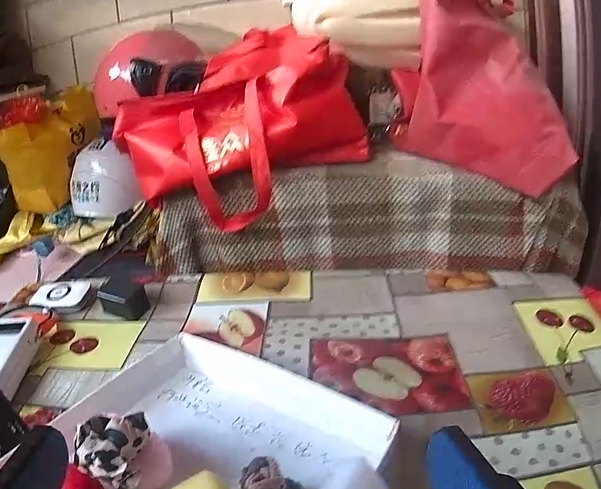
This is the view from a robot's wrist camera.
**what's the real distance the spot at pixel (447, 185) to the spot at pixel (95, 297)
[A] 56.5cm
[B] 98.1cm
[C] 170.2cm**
[A] 56.5cm

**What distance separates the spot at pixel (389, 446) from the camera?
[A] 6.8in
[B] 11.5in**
[B] 11.5in

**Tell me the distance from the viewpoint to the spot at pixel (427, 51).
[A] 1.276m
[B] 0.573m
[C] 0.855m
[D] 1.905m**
[B] 0.573m

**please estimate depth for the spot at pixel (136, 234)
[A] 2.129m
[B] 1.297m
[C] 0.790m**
[C] 0.790m

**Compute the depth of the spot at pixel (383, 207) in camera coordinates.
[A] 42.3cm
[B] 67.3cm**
[B] 67.3cm

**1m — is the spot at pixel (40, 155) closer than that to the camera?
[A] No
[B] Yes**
[B] Yes

